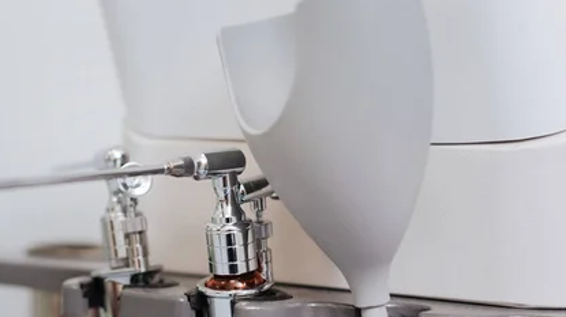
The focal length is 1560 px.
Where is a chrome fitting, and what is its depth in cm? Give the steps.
Location: (229, 233)
Opposite edges: (225, 174), (233, 275)
Size in pixels = sqrt((233 - 225)^2 + (275 - 174)^2) = 101 px
Physical size ≈ 4.2 cm
Distance = focal length * physical size / size in pixels = 1560 * 4.2 / 101 = 64.9 cm
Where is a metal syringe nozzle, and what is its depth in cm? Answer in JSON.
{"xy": [124, 172], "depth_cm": 65.3}
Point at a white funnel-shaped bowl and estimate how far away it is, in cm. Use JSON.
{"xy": [340, 119], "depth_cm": 58.8}
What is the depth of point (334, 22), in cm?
57.8
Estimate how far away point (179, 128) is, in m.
0.721
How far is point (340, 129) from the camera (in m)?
0.589
